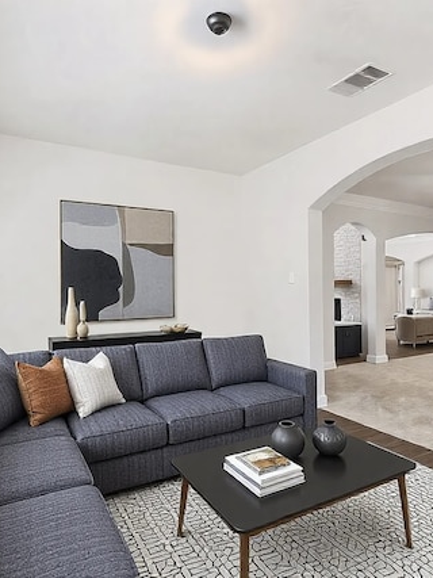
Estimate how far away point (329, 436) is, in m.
2.010
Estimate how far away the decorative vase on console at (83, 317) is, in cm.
387.5
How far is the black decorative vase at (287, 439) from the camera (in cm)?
197.1
